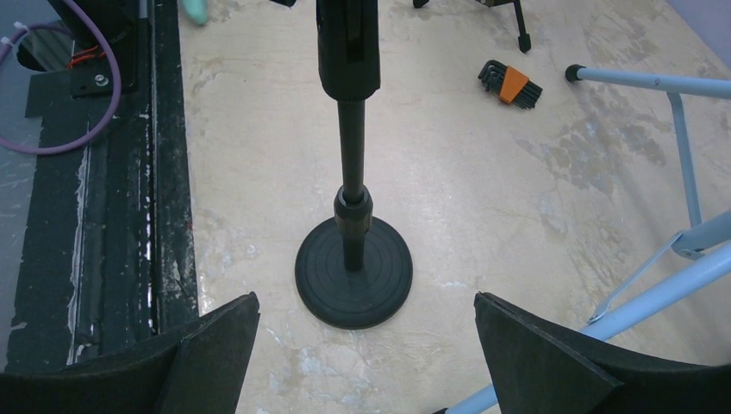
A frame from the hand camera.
depth from camera for the point at x=433, y=134
Measure in cm. No need to be exact. Leave out the unit.
43
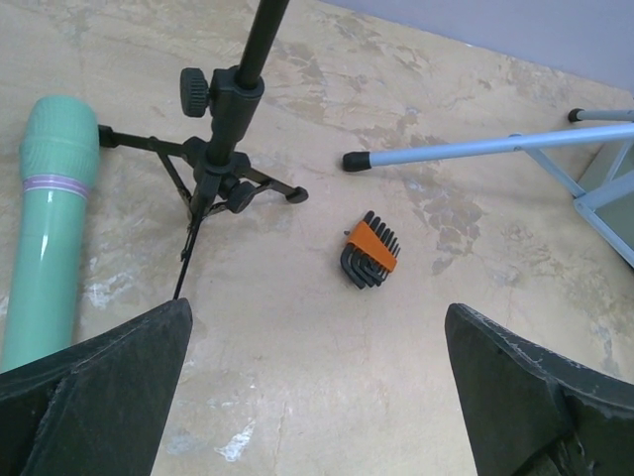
depth from camera for the point at x=254, y=454
Measure in cm. No need to be exact. Leave out the unit.
29
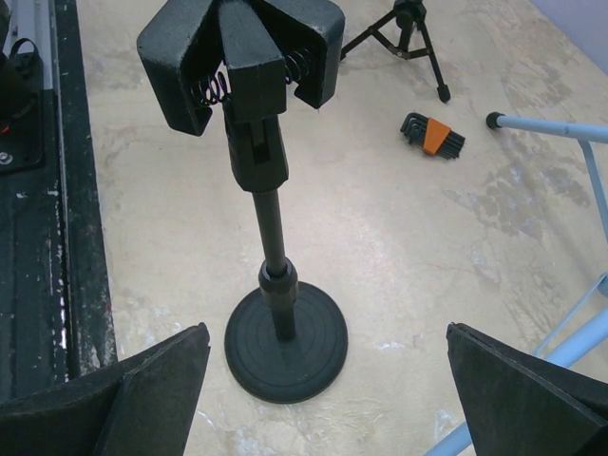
depth from camera for the point at x=582, y=184
Measure in cm. No need to be exact. Leave out the unit.
47
